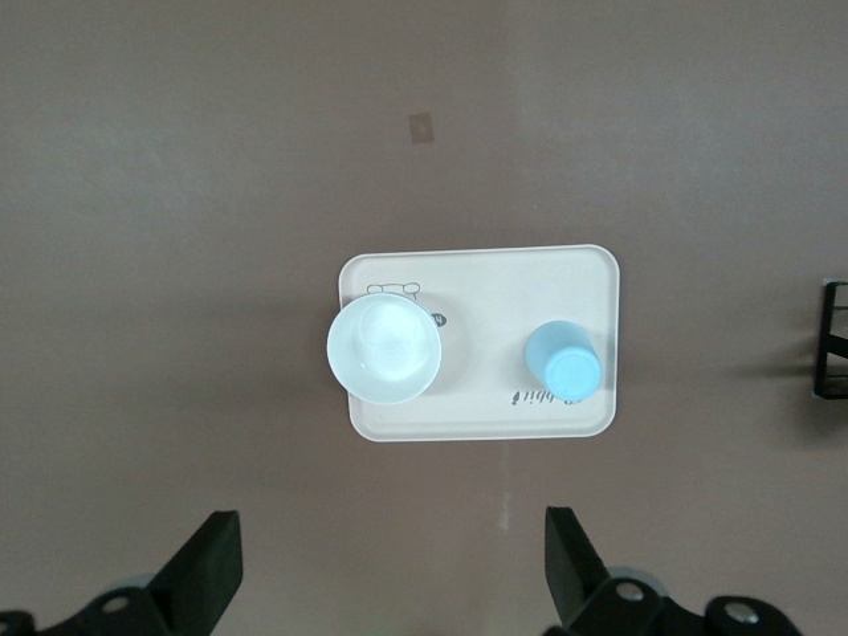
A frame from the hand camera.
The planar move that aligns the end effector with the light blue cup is fourteen centimetres right and zero centimetres up.
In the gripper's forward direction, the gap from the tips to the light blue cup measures thirty-two centimetres.
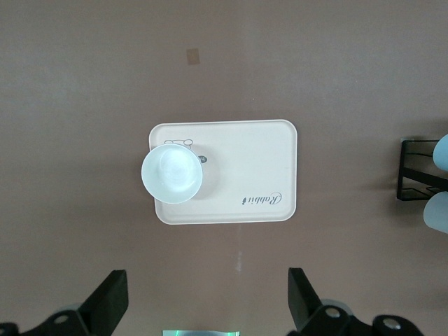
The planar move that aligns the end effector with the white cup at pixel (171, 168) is ten centimetres left and three centimetres up.
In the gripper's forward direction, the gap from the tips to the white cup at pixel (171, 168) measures forty-one centimetres.
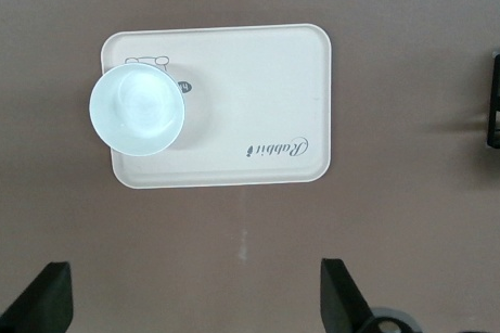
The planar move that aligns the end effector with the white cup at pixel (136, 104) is eleven centimetres left and three centimetres up.
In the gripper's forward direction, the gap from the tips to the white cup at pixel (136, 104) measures forty-one centimetres.
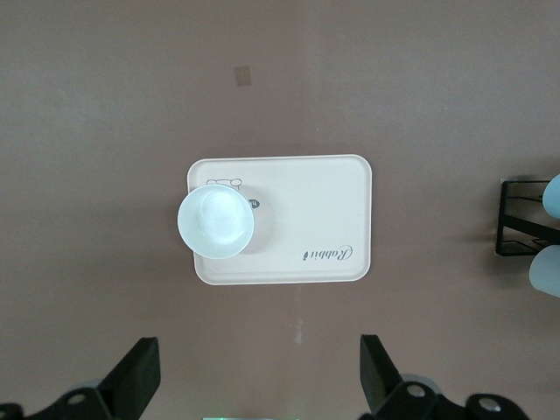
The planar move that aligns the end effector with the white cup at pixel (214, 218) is ten centimetres left and two centimetres up.
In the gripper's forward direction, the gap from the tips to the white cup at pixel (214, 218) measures forty-one centimetres.
